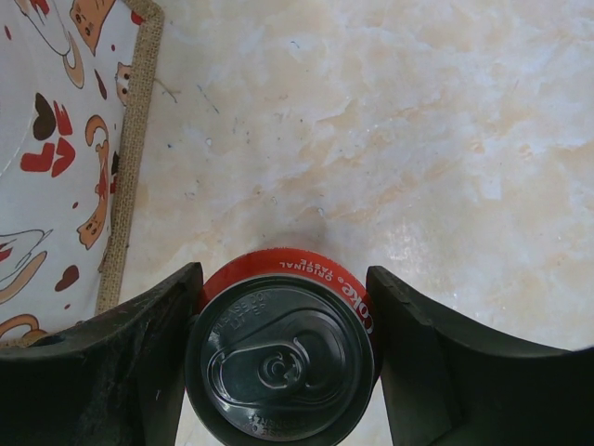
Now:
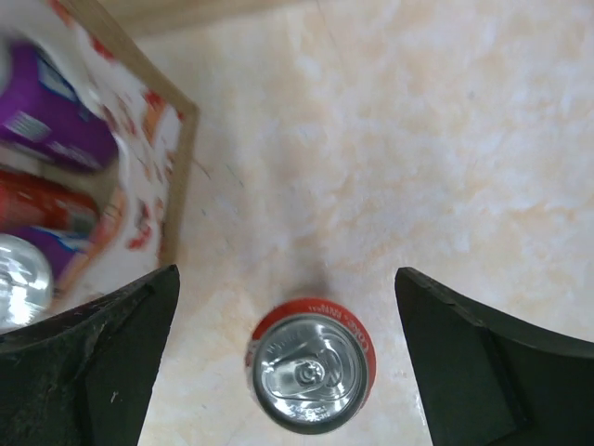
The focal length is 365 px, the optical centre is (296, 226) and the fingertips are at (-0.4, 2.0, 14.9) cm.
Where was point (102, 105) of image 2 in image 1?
out of view
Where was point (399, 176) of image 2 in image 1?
[416, 101]
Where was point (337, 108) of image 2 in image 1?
[339, 11]
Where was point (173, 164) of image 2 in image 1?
[128, 82]
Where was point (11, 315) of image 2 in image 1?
out of view
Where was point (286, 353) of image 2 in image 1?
[246, 334]
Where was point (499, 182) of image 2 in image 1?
[543, 112]
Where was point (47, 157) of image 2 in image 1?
out of view
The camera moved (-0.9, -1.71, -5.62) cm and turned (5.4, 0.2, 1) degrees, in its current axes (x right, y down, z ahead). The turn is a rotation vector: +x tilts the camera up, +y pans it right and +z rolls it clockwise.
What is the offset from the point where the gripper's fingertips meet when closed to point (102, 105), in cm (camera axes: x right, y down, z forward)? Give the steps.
In image 1: out of view, so can't triangulate
Depth by eye ≈ 16.0 cm
Right of the camera = (x − centre x) × depth ÷ focal length = (102 − 296) × 16.0 ÷ 365 = -8.5 cm
Down from the camera = (y − centre y) × depth ÷ focal length = (105 − 226) × 16.0 ÷ 365 = -5.3 cm
From the fingertips = (right, down, depth) − fingertips = (-8.5, -5.3, 16.0) − (-0.4, 2.0, 14.9) = (-8.1, -7.3, 1.1) cm
Between the fingers? no
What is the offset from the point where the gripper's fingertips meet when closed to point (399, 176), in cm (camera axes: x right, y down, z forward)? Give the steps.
In image 1: (416, 101)
Lens distortion: small
Corrected for the turn = (416, 101) rotated by (-5.4, -0.2, -1) degrees = (409, 136)
Disparity in y = 136 − 176 = -40 px
Pixels from centre = 136 − 226 = -90 px
Depth = (focal length × move down − pixels from centre × move ahead) ÷ disparity = (365 × (-1.71) − (-90) × (-5.62)) ÷ (-40) = (-624.15 − 505.8) ÷ (-40) = -1129.95 ÷ (-40) = 28.2 cm
Right of the camera = (x − centre x) × depth ÷ focal length = (399 − 296) × 28.2 ÷ 365 = 8.0 cm
Down from the camera = (y − centre y) × depth ÷ focal length = (176 − 226) × 28.2 ÷ 365 = -3.9 cm
From the fingertips = (right, down, depth) − fingertips = (8.0, -3.9, 28.2) − (-0.4, 2.0, 14.9) = (8.4, -5.9, 13.3) cm
Between the fingers? no
